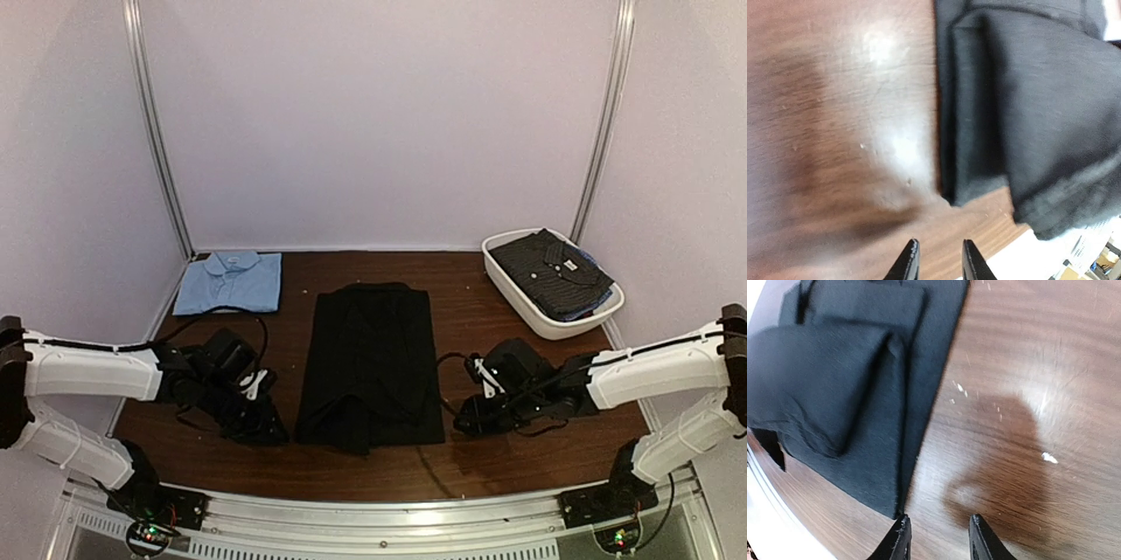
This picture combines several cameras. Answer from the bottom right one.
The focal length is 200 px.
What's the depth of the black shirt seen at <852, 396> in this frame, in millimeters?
The image puts the black shirt seen at <852, 396> at a depth of 120 mm.

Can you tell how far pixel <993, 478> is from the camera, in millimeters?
Measured from the camera, pixel <993, 478> is 103 mm away.

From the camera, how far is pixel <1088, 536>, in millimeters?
From the lens, pixel <1088, 536> is about 78 mm away.

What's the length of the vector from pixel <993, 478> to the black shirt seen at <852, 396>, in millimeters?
Straight-line distance, pixel <993, 478> to the black shirt seen at <852, 396>: 99 mm.

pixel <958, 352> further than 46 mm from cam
yes

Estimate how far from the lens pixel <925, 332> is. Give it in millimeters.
The camera is separated from pixel <925, 332> by 116 mm.

